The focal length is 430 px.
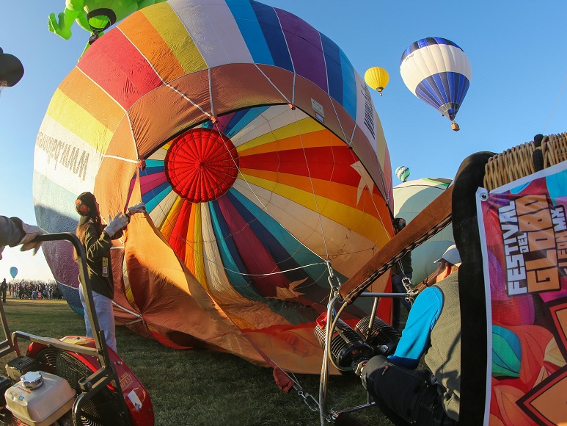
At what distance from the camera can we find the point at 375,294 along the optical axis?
2.04 meters

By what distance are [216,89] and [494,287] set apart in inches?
136

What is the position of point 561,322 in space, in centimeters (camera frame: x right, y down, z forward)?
(52, 20, 82)

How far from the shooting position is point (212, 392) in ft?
10.2

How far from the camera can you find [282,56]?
4465 millimetres

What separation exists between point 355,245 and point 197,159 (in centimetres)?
226

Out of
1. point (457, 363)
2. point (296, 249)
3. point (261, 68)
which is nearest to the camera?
point (457, 363)

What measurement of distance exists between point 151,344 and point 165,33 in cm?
327

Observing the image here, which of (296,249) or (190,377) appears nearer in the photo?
(190,377)

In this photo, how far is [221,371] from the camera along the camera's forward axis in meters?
3.65

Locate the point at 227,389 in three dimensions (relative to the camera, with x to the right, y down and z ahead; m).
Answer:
(-0.42, 1.32, 3.22)

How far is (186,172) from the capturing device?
553cm

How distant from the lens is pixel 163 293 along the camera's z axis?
382cm

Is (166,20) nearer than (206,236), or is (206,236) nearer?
(166,20)

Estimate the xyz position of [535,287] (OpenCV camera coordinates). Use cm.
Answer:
(49, 14, 85)

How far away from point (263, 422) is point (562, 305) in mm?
2194

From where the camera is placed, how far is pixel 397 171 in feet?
60.9

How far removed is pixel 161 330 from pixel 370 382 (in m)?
2.82

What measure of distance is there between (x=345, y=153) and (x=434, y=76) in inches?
297

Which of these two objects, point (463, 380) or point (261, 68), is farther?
point (261, 68)

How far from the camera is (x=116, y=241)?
152 inches

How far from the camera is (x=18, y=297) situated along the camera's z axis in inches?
876

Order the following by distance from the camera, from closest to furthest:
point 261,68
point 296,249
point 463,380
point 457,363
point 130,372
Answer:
point 463,380, point 457,363, point 130,372, point 261,68, point 296,249
